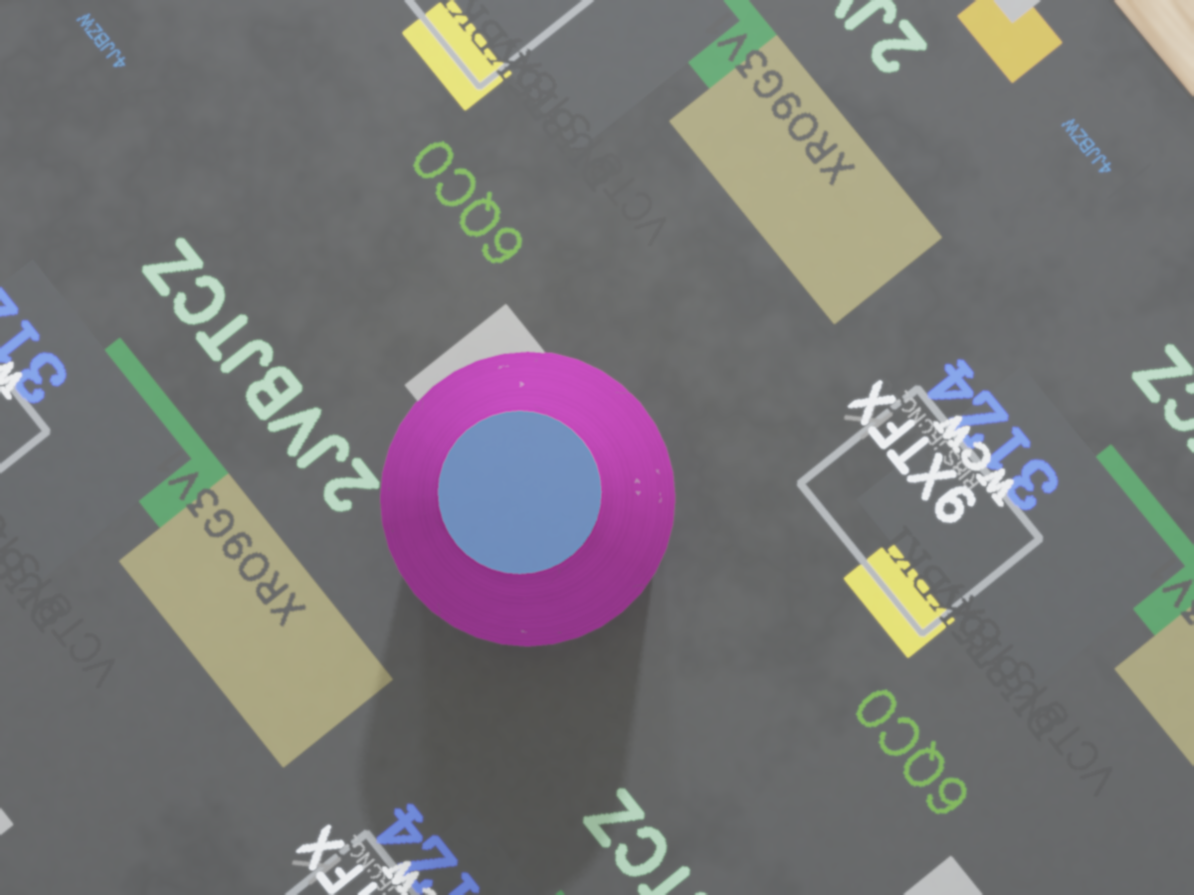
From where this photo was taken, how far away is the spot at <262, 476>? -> around 58.6 centimeters
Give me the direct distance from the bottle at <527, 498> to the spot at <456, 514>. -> around 1.3 centimeters
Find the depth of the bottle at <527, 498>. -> around 42.9 centimeters
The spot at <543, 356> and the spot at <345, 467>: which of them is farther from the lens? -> the spot at <345, 467>
